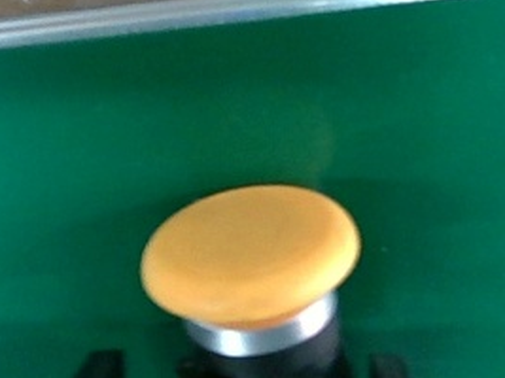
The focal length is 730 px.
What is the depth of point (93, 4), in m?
0.202
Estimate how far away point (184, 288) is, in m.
0.127
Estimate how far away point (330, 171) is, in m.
0.145
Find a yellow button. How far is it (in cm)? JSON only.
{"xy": [244, 257], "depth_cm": 12.9}
